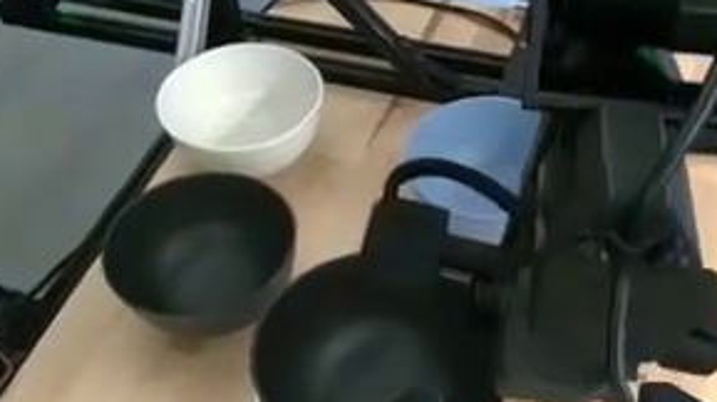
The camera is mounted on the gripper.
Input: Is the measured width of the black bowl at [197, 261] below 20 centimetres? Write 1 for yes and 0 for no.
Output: 1
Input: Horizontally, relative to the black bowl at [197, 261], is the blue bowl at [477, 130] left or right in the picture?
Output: right
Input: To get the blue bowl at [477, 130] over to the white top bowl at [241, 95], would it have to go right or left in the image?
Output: left
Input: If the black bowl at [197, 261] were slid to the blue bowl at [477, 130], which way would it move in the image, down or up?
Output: up
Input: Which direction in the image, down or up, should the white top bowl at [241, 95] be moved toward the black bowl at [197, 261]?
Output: down
